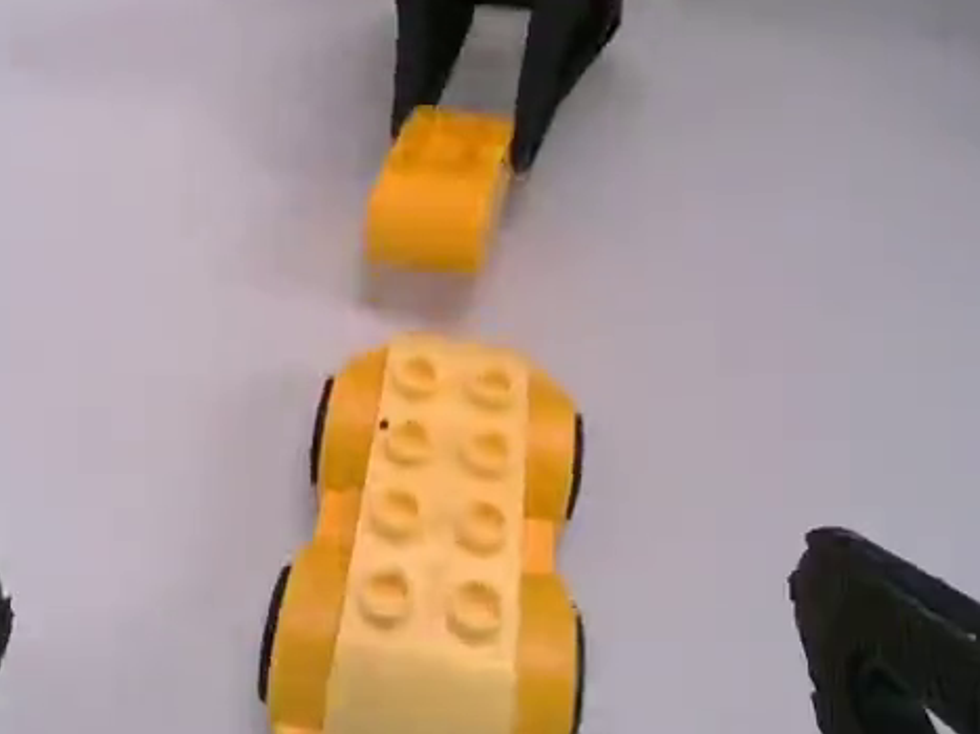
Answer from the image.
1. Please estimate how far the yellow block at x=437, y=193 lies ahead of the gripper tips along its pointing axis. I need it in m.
approximately 0.140 m
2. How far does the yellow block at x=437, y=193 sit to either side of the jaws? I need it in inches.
0.4 in to the right
